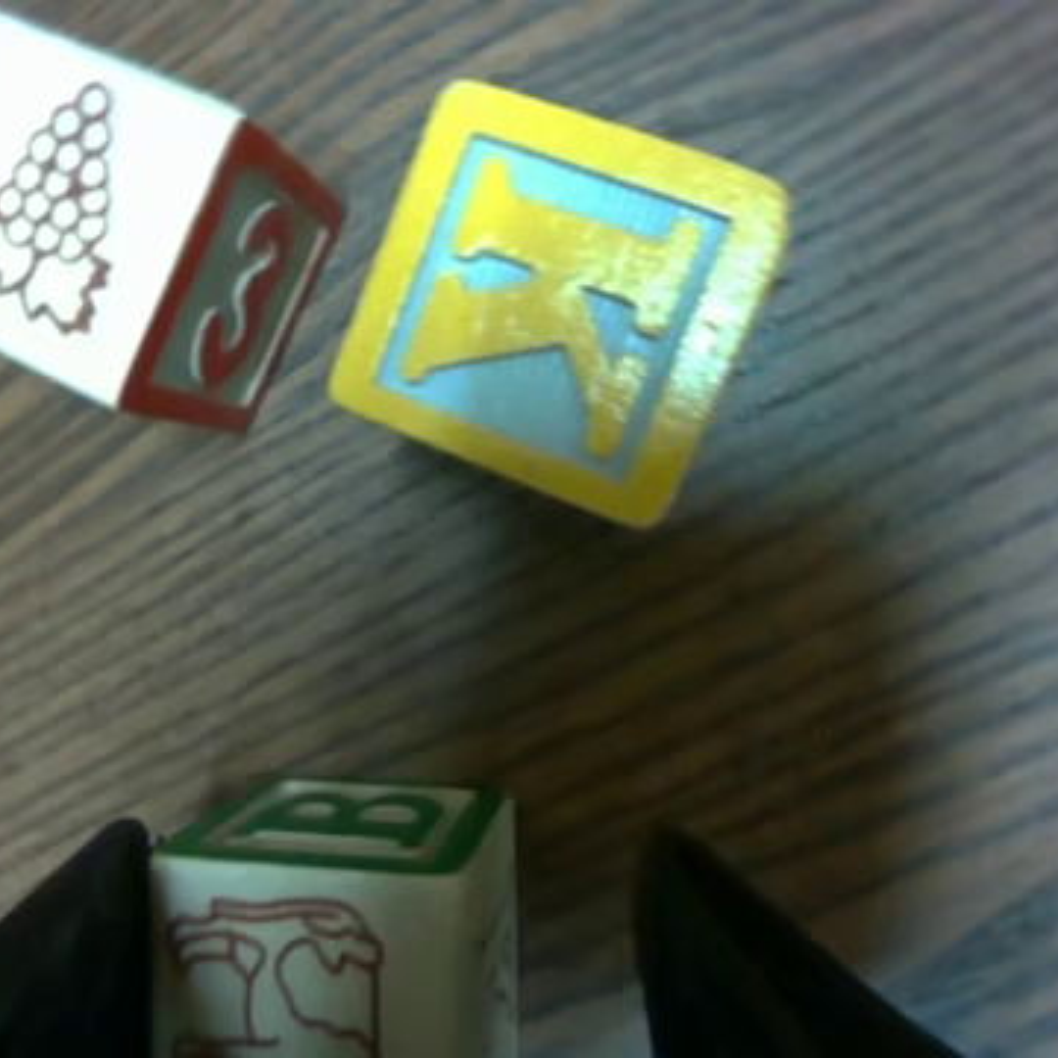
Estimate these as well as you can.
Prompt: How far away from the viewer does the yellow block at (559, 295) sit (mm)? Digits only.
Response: 78

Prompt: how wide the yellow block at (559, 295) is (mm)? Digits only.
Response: 30

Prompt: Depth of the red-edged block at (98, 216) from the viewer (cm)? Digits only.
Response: 9

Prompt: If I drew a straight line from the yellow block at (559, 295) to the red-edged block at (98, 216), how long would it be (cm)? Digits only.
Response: 4

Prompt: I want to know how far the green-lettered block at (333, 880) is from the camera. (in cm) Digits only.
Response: 8

